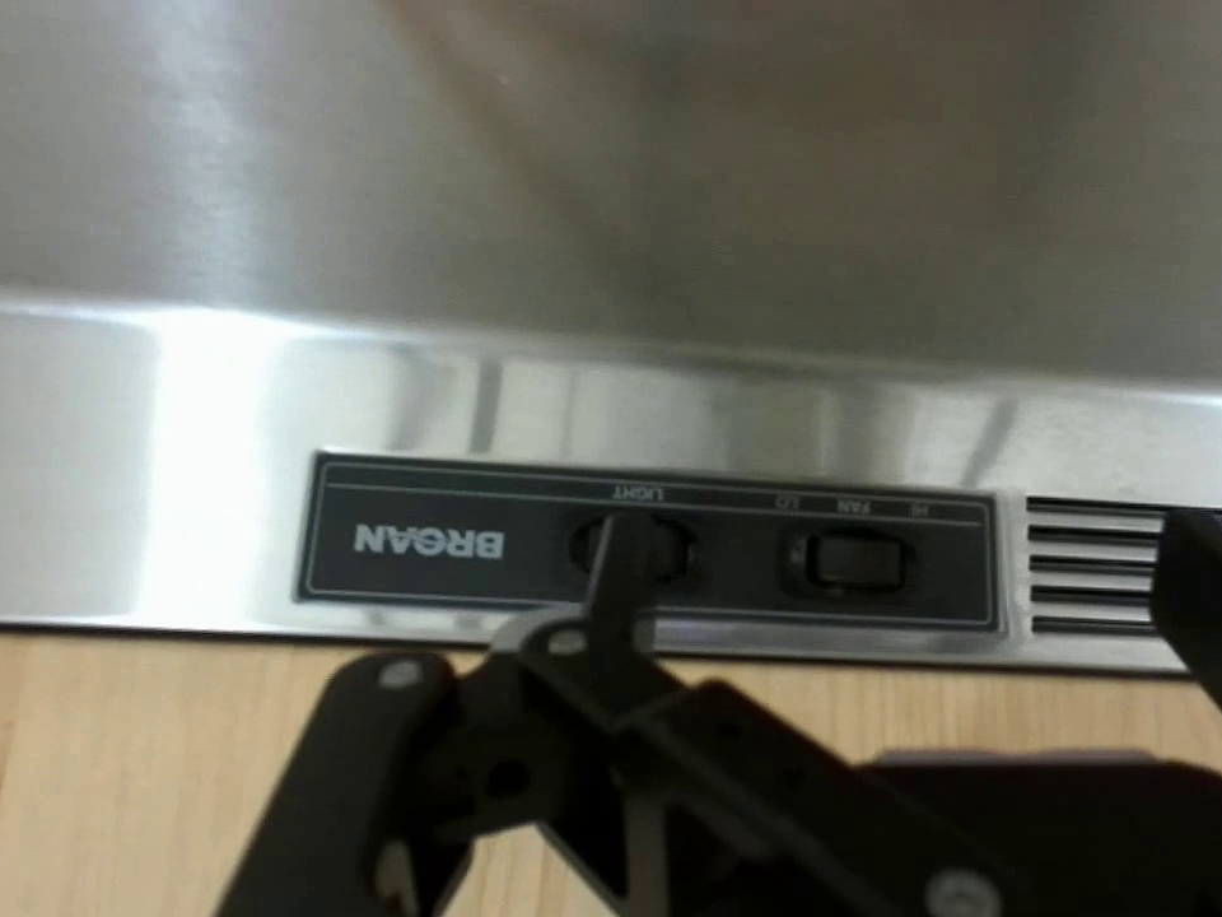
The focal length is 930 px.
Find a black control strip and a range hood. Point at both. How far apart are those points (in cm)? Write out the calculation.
Black control strip: at (434, 533), depth ≈ 19.1 cm
Range hood: at (1085, 263), depth ≈ 18.3 cm
Offset in the image plane ≈ 14.0 cm
Depth offset = 19.1 − 18.3 = 0.8 cm
Total distance = √(offset in the image plane² + depth offset²) = √(14.0² + 0.8²) = 14.0 cm
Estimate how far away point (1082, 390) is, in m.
0.215
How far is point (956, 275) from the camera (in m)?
0.185
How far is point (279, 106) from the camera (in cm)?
15.2
